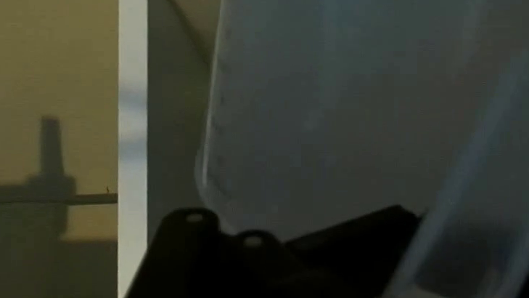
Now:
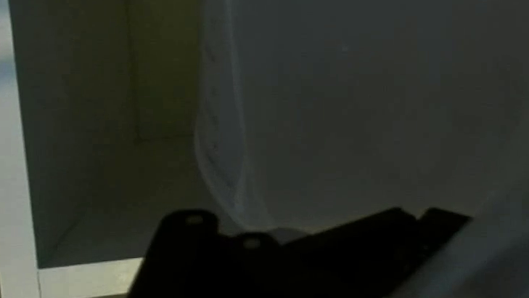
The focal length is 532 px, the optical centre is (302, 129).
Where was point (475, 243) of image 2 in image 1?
on the gripper
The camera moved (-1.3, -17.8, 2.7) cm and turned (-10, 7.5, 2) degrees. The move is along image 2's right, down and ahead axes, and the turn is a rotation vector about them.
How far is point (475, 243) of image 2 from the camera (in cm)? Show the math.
Match in image 1: it moves with the camera, so can't triangulate
Depth by eye ≈ 11.8 cm
